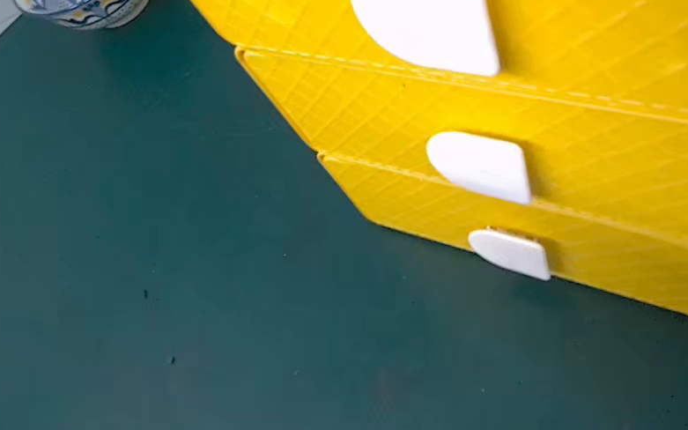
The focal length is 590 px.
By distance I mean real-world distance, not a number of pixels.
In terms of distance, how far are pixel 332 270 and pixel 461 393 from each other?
0.10 meters

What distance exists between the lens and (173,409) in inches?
13.63

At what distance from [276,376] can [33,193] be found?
254mm

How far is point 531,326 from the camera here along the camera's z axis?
29.1 centimetres

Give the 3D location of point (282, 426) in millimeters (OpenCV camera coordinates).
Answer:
(-29, 98, 319)

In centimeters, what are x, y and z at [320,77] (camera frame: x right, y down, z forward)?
(-0.7, -4.7, 21.0)

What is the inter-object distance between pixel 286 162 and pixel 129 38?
21.7 centimetres

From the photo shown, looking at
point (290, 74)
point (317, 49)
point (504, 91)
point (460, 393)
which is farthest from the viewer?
point (460, 393)

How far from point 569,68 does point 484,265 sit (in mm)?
175

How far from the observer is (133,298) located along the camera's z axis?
390mm

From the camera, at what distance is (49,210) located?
45.2cm

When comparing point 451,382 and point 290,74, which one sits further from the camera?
point 451,382

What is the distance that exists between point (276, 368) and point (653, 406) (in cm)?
18.8

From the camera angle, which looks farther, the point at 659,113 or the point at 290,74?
the point at 290,74

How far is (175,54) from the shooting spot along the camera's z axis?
483mm

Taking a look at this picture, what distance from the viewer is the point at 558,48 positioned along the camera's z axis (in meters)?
0.14

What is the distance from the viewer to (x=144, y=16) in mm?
522

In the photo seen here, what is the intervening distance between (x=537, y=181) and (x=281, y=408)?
18.4cm

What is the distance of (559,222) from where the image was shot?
23.4 cm

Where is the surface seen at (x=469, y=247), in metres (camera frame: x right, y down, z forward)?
(0.068, 0.015, 0.312)

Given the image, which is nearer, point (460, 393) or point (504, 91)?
point (504, 91)

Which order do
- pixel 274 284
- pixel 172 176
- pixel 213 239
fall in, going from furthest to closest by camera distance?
pixel 172 176, pixel 213 239, pixel 274 284

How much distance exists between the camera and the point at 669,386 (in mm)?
258
